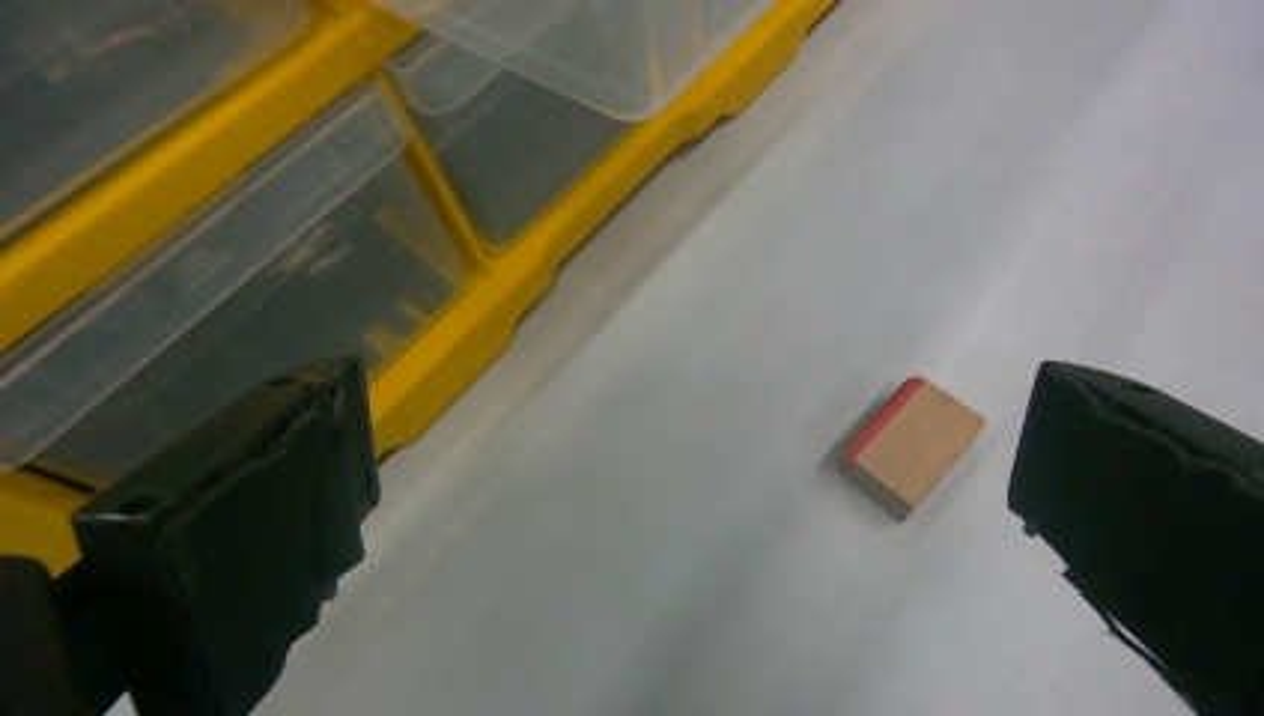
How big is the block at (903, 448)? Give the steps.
Actual size ≈ 3.7 cm
Endpoints: (865, 493), (949, 396)
Apparent size = √((949 − 865)² + (493 − 396)²) = 128 px
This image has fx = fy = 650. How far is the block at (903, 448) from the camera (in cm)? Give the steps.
Distance from the camera = focal length × actual size / apparent size = 650 × 3.7 / 128 = 18.8 cm
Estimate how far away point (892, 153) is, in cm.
25.9
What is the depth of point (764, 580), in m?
0.187
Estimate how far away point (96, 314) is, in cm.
13.2
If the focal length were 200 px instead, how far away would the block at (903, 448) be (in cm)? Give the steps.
Distance from the camera = focal length × actual size / apparent size = 200 × 3.7 / 128 = 5.8 cm
